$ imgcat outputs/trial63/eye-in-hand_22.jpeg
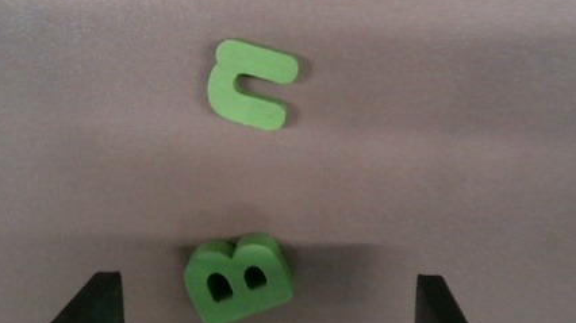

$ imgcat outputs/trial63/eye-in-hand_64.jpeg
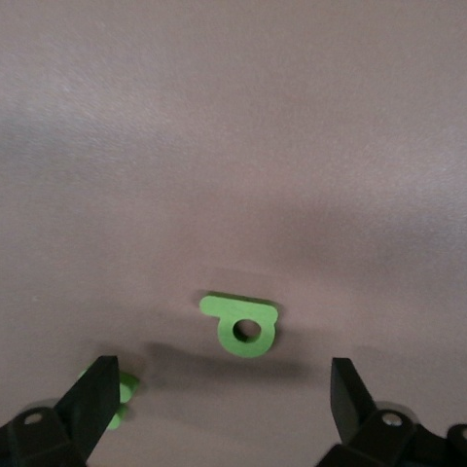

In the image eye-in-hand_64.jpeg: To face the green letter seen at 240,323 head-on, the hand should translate 0.007 m right and 0.025 m up.
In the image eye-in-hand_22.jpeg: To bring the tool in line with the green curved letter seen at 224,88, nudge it left.
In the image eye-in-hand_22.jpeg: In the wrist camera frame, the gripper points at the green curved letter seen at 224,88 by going up.
